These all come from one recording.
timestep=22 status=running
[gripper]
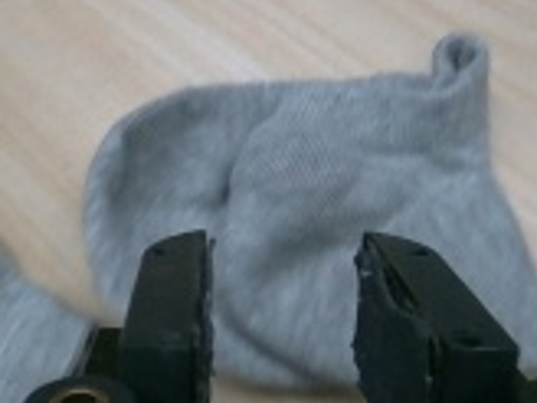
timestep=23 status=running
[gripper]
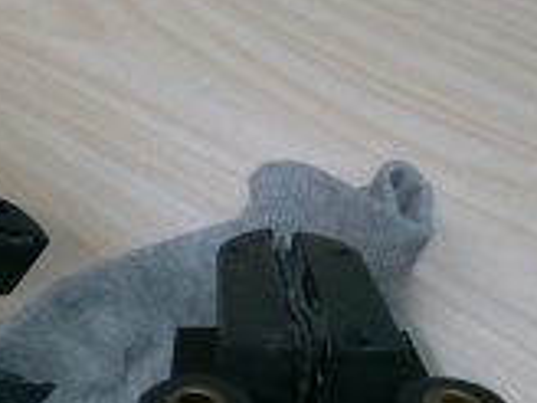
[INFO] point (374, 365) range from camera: 7 cm
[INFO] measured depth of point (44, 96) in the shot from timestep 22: 19 cm
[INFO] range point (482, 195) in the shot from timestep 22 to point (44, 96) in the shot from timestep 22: 11 cm
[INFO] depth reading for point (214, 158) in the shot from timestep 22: 16 cm
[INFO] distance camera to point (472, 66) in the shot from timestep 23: 21 cm
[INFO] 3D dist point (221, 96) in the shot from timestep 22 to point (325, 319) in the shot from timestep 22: 6 cm
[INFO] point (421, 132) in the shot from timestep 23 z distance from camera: 19 cm
